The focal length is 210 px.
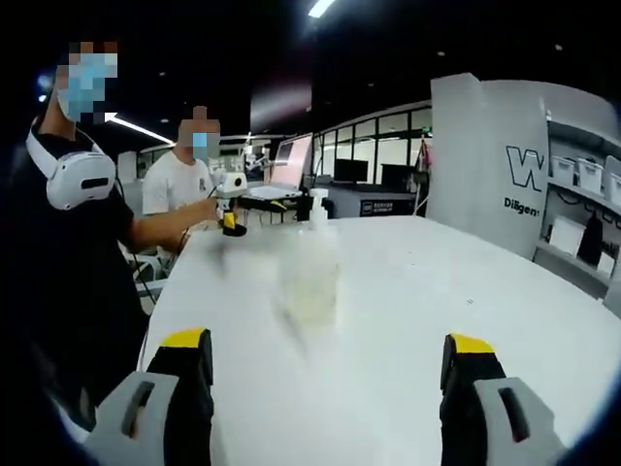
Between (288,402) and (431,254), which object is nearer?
(288,402)

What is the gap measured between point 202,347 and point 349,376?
0.189 m

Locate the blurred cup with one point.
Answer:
(310, 286)

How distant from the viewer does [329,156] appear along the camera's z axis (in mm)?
5066

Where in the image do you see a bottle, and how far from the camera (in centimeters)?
(317, 212), 35.0 centimeters

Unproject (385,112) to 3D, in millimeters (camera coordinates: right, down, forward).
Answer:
(1253, -2472, 3199)

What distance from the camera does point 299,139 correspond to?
2.481 ft

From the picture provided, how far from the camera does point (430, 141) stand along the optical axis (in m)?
2.268

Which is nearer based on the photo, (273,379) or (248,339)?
(273,379)

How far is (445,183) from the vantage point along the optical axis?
225.6cm

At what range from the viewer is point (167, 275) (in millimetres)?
748

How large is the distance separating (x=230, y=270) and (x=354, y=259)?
0.990ft

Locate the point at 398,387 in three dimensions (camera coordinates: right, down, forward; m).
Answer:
(0.091, 0.169, 0.181)

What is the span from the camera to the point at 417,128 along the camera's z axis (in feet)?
9.342

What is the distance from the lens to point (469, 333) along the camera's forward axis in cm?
24.3

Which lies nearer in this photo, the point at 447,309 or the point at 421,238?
the point at 447,309

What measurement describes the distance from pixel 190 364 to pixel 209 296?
0.308 meters

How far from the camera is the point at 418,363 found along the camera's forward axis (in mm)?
210

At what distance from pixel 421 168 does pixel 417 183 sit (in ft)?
0.771
